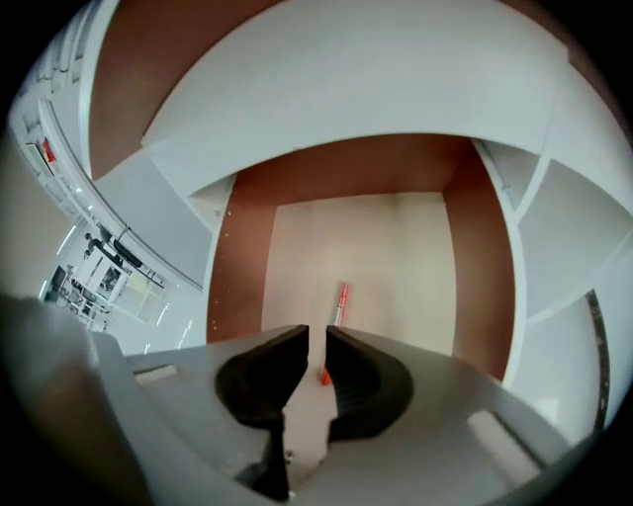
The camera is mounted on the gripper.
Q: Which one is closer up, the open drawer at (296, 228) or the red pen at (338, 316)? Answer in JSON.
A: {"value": "red pen"}
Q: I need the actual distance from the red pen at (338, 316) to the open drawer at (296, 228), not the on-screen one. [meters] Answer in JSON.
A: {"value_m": 0.150}
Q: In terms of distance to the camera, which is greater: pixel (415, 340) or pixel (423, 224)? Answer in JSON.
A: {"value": "pixel (423, 224)"}
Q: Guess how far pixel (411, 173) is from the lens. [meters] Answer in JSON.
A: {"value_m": 0.164}
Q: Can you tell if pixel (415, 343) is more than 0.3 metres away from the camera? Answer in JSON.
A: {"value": false}
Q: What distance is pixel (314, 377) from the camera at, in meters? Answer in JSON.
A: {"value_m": 0.177}
